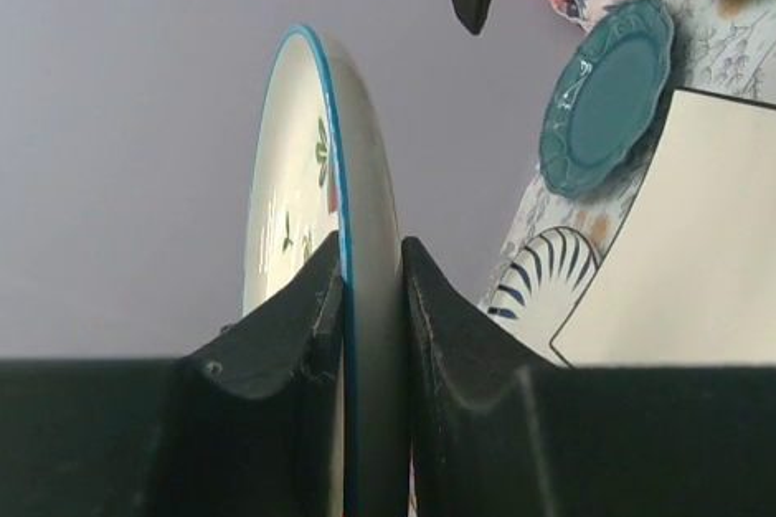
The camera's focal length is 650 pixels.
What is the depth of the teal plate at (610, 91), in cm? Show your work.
Actual size ≈ 19.5 cm
Edge pixels: (548, 187), (663, 10)
Apparent size = √((663 - 548)² + (187 - 10)²) = 211 px
Distance = focal length × actual size / apparent size = 650 × 19.5 / 211 = 60.1 cm
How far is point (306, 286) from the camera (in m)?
0.105
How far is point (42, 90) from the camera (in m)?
0.689
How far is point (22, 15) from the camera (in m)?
0.673
